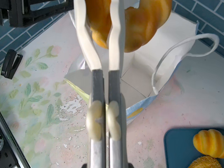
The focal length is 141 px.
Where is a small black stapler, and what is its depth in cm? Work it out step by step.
Position in the image: (11, 64)
Edge pixels: (5, 77), (16, 51)
Span in the image = sqrt((16 - 5)**2 + (77 - 51)**2) = 28 px
Physical span ~ 10.3 cm
Distance = focal length * physical span / span in the image = 141 * 10.3 / 28 = 51.9 cm
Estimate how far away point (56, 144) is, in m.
0.467
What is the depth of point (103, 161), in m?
0.071
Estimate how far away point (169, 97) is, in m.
0.471
